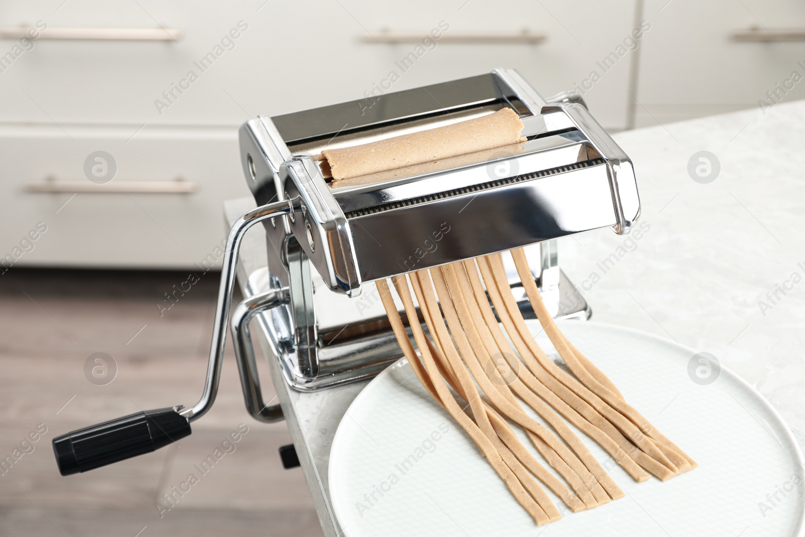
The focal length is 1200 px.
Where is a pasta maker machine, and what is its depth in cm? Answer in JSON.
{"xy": [383, 237], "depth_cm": 63.3}
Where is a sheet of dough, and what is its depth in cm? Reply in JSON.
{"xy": [426, 145], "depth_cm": 67.2}
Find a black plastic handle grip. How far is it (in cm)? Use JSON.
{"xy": [117, 439], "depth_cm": 68.2}
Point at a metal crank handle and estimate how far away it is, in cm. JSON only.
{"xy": [174, 418], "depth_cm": 69.7}
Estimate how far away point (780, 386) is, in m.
0.718
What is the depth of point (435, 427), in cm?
66.9
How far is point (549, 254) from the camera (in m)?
0.770
